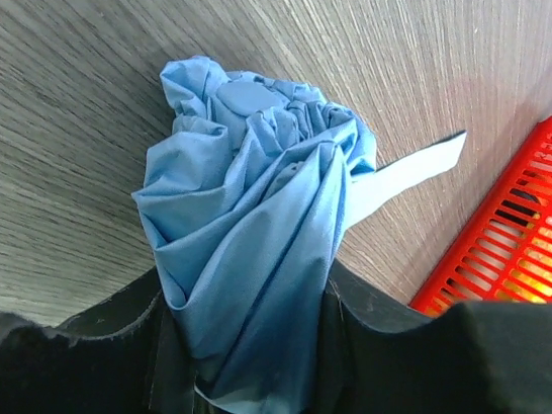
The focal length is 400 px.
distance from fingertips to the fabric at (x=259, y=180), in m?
0.060 m from the fingertips.

